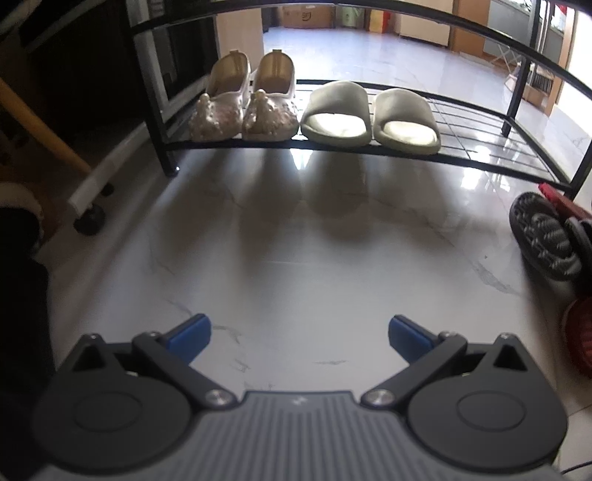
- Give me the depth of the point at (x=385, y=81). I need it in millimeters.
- 720 mm.
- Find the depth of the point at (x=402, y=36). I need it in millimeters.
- 1695 mm.
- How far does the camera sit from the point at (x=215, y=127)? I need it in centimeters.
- 32.4 cm.
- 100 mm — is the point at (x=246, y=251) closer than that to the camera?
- Nope.
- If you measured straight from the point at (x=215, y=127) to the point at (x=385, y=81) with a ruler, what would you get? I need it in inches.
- 26.3 in.
